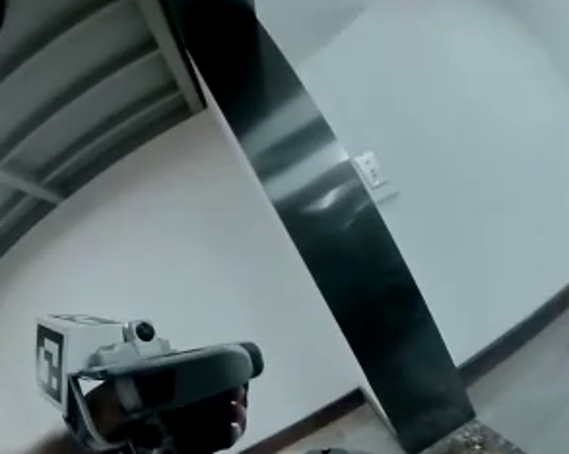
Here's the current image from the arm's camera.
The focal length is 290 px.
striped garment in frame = no
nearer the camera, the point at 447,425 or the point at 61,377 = the point at 61,377
